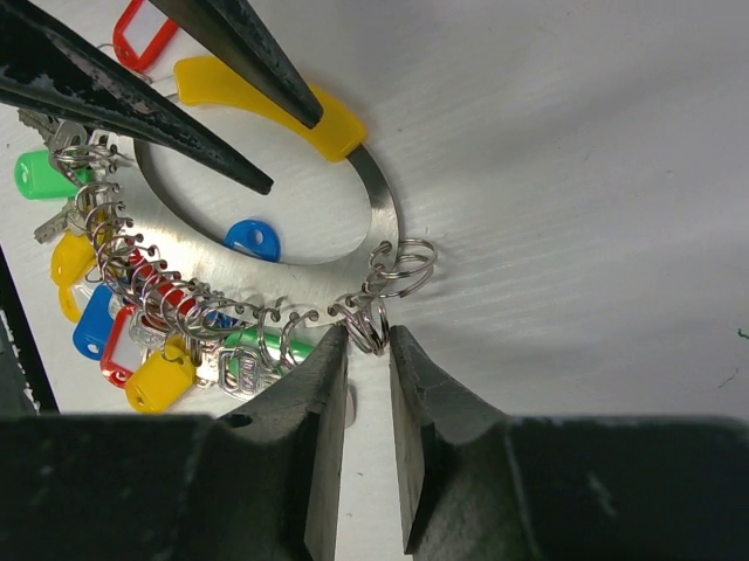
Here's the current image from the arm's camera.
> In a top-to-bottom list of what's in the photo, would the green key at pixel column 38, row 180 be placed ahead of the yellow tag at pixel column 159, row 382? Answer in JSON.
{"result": "yes"}
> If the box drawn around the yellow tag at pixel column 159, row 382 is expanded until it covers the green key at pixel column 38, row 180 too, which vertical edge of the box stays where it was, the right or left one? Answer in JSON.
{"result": "right"}
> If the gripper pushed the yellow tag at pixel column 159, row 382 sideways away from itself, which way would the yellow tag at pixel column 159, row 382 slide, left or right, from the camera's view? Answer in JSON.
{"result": "left"}
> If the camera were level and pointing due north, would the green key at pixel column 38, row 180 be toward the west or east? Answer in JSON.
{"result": "west"}
